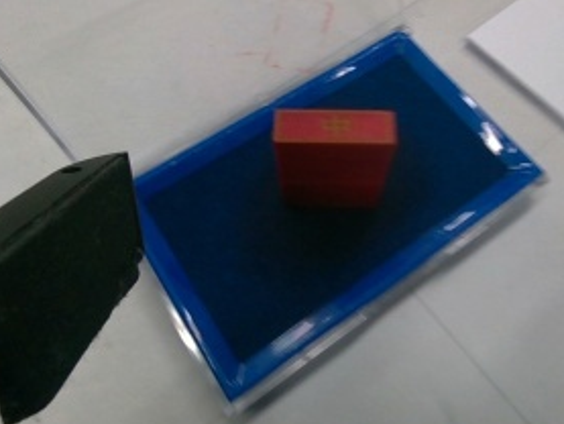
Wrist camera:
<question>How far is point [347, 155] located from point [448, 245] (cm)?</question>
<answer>Approximately 4.9 cm</answer>
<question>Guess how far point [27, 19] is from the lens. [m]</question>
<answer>Approximately 0.216 m</answer>
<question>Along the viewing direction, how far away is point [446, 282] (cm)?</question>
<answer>Approximately 15.4 cm</answer>
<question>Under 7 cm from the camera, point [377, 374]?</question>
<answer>No</answer>
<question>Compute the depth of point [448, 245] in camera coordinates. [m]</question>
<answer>Approximately 0.144 m</answer>
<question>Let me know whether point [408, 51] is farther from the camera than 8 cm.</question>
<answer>Yes</answer>
